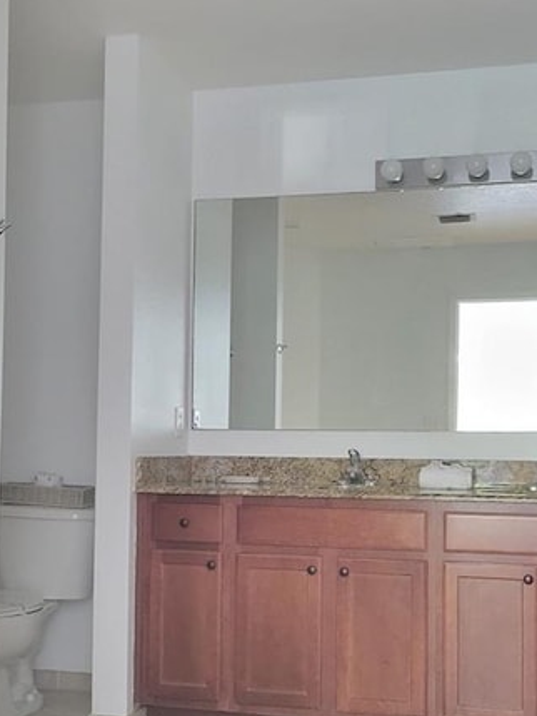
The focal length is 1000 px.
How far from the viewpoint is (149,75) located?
352 cm

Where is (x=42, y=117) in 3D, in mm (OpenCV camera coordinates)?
(-924, -977, 4128)

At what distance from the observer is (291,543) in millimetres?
3249

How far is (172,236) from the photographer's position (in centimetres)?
377

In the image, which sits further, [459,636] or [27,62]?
[27,62]

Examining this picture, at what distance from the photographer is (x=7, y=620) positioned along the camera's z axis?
3145 mm

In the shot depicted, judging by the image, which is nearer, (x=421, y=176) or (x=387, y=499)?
(x=387, y=499)

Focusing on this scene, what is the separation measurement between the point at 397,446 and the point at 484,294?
2.14ft

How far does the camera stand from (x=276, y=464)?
378 cm

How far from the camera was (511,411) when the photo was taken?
3.63 metres

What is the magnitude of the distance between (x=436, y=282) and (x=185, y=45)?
1246 millimetres

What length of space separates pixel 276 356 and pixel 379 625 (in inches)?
45.6

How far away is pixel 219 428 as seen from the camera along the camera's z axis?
3.87 metres

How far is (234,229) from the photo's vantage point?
395 centimetres

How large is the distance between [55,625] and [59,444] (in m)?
0.71

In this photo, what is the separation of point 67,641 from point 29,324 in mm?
1278

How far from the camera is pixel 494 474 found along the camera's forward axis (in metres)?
3.56

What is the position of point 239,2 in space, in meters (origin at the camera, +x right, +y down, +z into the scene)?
(-0.09, -1.11, 3.18)

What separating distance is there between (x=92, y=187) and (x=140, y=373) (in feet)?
3.31

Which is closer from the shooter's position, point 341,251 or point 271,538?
point 271,538

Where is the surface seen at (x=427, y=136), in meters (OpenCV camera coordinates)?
(0.59, -0.82, 3.76)
